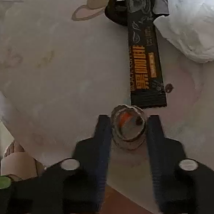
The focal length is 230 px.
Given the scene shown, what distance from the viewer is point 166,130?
131 mm

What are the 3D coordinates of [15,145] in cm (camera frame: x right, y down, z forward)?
(-26.0, 11.8, 60.7)

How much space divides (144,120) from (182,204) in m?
0.066

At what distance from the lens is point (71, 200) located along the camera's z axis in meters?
0.074

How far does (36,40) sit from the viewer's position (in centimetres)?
18.9

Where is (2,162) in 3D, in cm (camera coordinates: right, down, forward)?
(-29.5, 16.6, 58.1)

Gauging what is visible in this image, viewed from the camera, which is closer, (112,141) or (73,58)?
(112,141)

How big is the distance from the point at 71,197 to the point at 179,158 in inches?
1.81

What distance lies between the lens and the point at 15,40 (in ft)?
0.650

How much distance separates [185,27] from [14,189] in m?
0.125

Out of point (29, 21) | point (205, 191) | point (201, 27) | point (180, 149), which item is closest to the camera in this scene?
point (205, 191)

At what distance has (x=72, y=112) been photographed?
15.3 centimetres

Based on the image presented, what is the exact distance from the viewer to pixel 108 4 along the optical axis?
0.163 metres

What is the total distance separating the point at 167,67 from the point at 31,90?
4.07 inches

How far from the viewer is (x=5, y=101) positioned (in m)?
0.180

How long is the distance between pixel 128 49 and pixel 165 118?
0.059 metres

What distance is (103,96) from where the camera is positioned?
0.151 metres

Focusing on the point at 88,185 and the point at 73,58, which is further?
the point at 73,58

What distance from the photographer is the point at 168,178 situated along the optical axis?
0.266 ft

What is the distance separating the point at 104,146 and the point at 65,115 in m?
0.062

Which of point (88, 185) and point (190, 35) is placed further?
point (190, 35)

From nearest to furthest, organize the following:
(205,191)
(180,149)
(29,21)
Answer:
(205,191)
(180,149)
(29,21)

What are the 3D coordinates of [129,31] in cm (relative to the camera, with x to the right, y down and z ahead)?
(1.5, -5.2, 14.8)
